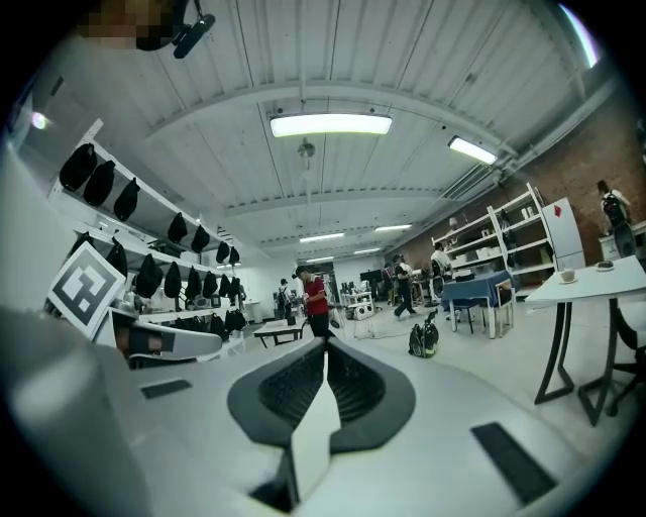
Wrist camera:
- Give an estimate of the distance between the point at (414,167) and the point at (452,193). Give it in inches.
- 59.5 in
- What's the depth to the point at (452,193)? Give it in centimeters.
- 286.5 cm
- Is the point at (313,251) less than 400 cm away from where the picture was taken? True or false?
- false
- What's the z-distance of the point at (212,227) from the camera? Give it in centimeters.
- 225.8 cm
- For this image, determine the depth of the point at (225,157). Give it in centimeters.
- 155.6 cm
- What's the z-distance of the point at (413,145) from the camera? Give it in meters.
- 1.835 m
